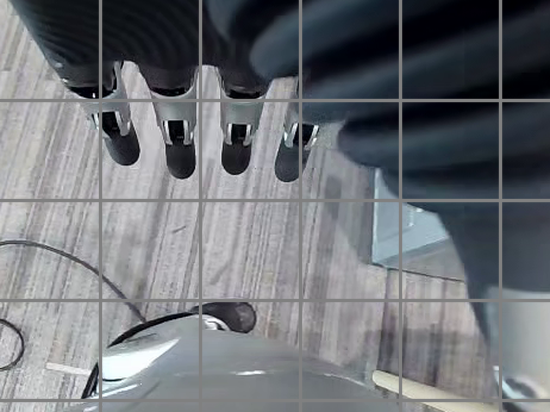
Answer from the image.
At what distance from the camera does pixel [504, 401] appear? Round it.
3 in

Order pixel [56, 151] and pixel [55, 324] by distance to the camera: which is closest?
Pixel [55, 324]

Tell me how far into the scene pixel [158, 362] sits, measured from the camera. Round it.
8 in

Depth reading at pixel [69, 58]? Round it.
3 in

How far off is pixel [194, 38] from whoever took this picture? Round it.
3 in

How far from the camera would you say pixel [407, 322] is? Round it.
24 in

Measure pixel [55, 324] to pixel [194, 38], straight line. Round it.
23 in

